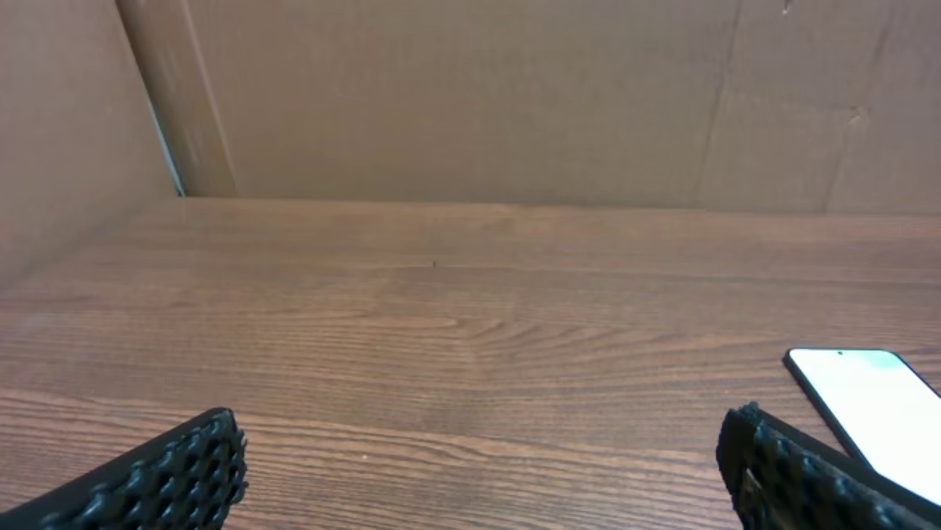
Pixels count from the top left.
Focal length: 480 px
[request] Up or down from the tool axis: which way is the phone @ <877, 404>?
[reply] Down
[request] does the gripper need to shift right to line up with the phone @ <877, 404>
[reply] Yes
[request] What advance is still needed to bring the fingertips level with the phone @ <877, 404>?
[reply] About 16.2 centimeters
